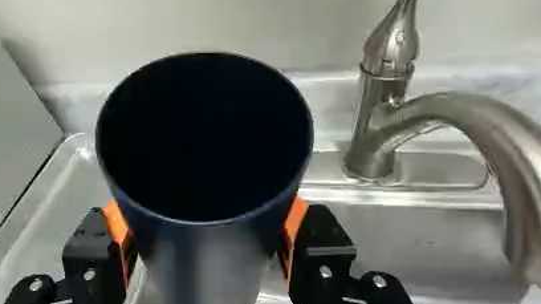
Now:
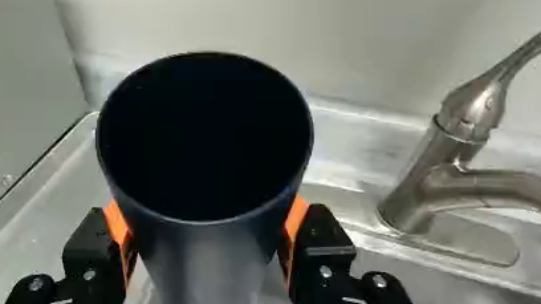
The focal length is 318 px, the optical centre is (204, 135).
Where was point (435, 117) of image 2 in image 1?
[361, 64]
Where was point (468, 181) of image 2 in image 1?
[398, 115]
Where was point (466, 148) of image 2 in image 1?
[393, 84]
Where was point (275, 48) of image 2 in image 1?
[215, 36]
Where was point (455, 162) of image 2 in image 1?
[390, 101]
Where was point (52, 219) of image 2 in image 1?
[46, 243]
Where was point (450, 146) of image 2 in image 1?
[380, 87]
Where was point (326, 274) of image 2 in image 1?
on the gripper
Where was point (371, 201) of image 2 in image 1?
[337, 157]
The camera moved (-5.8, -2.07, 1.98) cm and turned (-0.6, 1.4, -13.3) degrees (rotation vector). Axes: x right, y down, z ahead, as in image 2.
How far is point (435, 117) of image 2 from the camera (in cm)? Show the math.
In image 1: (361, 64)
Lens distortion: small
Without the rotation = (361, 64) rotated by (0.6, -1.4, 13.3) degrees = (364, 98)
Shift in x = 364 − 435 = -71 px
Pixels from centre = 364 − 204 = 160 px
Depth = (focal length × move right − pixels from centre × move ahead) ÷ shift = (318 × (-5.8) − 160 × 1.98) ÷ (-71) = (-1844.4 − 316.8) ÷ (-71) = -2161.2 ÷ (-71) = 30.4 cm
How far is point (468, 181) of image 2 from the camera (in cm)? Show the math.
In image 1: (398, 115)
Lens distortion: small
Without the rotation = (398, 115) rotated by (0.6, -1.4, 13.3) degrees = (387, 156)
Shift in x = 387 − 468 = -81 px
Pixels from centre = 387 − 204 = 183 px
Depth = (focal length × move right − pixels from centre × move ahead) ÷ shift = (318 × (-5.8) − 183 × 1.98) ÷ (-81) = (-1844.4 − 362.34) ÷ (-81) = -2206.74 ÷ (-81) = 27.2 cm
